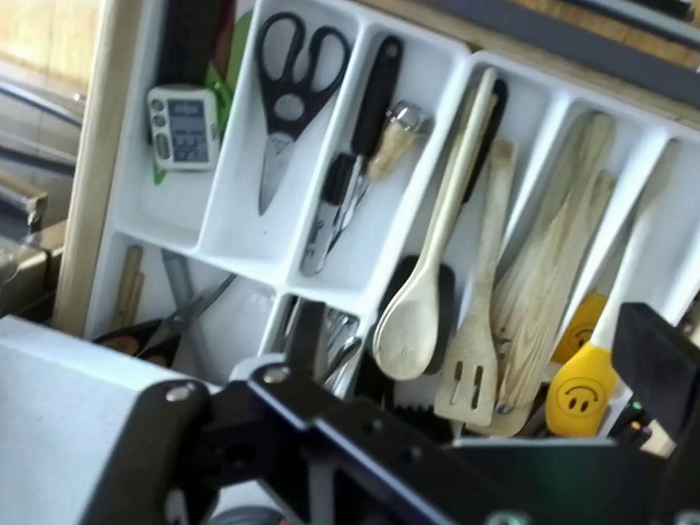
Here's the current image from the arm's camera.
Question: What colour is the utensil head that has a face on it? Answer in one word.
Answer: Yellow

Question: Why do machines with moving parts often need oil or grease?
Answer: Oil or grease reduces friction between the moving parts, so they run smoothly and wear out more slowly.

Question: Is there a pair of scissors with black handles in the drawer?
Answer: Yes, there is a pair of scissors with black handles in one of the compartments.

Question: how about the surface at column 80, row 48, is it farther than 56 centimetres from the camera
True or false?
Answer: True.

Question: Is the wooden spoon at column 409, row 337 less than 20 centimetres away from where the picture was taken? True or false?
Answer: False.

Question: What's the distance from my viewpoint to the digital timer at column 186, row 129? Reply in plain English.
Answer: The z-distance from the camera to the digital timer at column 186, row 129 is 52.3 centimetres.

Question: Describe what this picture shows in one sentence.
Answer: A robot's black gripper is above an open drawer with a white divided tray holding kitchen utensils, many of them wooden.

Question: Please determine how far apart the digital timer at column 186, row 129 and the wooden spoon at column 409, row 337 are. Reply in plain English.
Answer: The digital timer at column 186, row 129 and the wooden spoon at column 409, row 337 sit about 29.5 centimetres from each other.

